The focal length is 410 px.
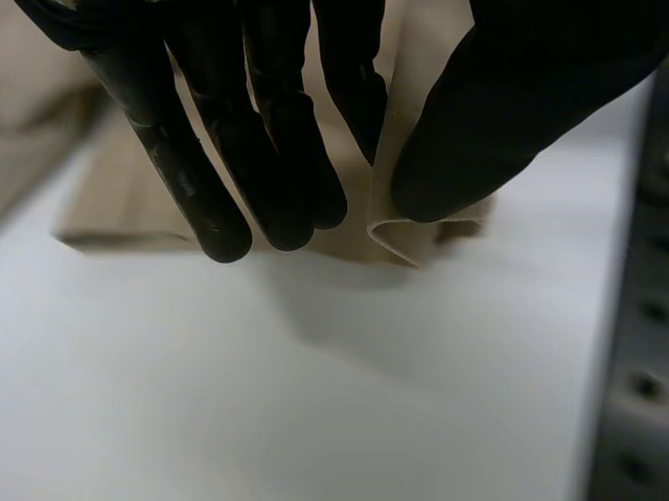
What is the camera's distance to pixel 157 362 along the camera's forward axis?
0.22 meters

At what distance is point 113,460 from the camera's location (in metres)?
0.21

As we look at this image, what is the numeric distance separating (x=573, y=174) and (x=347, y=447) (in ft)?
0.63

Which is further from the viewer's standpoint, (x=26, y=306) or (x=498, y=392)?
(x=26, y=306)

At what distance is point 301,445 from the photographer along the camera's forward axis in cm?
20.0

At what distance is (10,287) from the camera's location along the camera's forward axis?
250 mm

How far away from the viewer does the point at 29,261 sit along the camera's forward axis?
25.7 cm

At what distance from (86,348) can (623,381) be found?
27.3cm

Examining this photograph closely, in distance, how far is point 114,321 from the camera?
9.23 inches

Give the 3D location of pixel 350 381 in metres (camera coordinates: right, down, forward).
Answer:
(0.008, 0.064, 0.205)

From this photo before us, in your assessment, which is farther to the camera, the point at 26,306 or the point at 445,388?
the point at 26,306

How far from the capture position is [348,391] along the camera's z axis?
0.667 ft

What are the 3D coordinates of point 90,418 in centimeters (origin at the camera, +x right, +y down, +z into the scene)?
(-13.0, 8.7, 21.6)

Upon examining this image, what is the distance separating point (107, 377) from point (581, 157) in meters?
0.29

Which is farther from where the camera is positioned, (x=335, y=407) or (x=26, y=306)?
(x=26, y=306)

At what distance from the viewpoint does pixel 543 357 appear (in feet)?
0.65

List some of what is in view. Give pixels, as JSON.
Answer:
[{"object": "shorts", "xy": [106, 192]}]

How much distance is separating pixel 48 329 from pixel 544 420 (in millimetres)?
268
